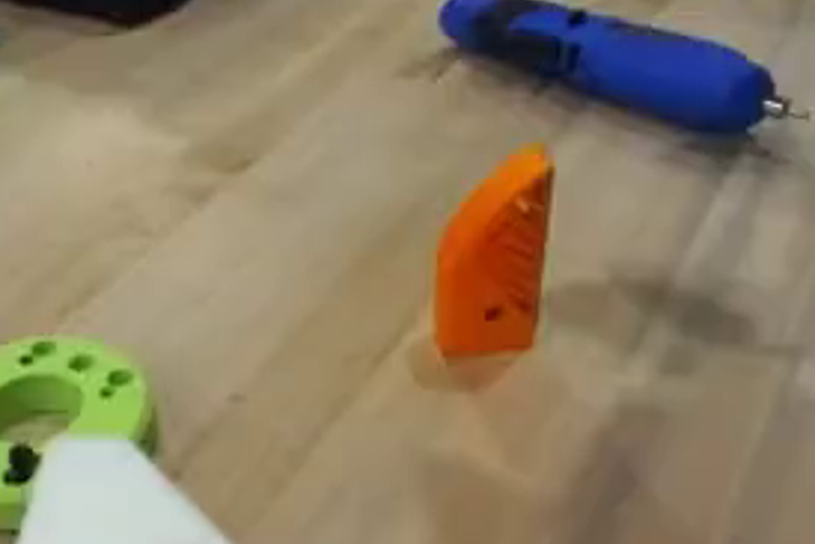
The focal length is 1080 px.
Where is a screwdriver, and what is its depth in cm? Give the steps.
Location: (676, 75)
Endpoints: (447, 1), (797, 118)
Size in pixels = √((797 - 447)² + (118 - 1)²) = 369 px
Actual size ≈ 21.5 cm
Distance = focal length × actual size / size in pixels = 1080 × 21.5 / 369 = 62.9 cm
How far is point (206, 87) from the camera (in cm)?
65.3
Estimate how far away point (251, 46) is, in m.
0.70
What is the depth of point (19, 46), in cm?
71.1
